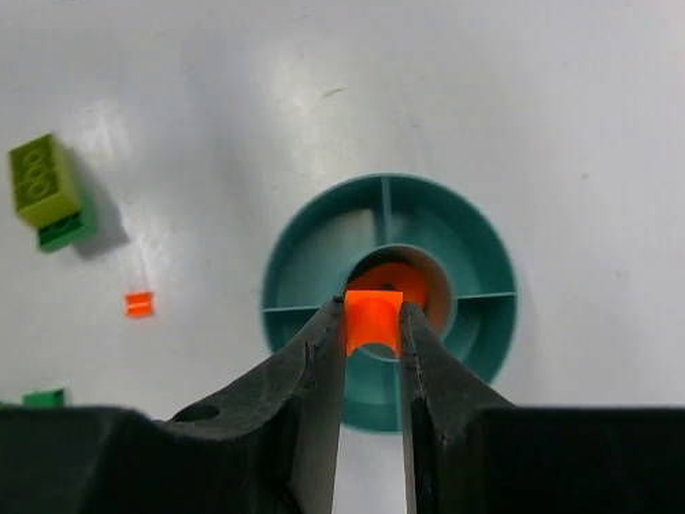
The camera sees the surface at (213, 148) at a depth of 40.6 cm.
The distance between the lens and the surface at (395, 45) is 41.5 cm.
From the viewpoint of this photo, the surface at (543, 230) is 40.8 cm away.
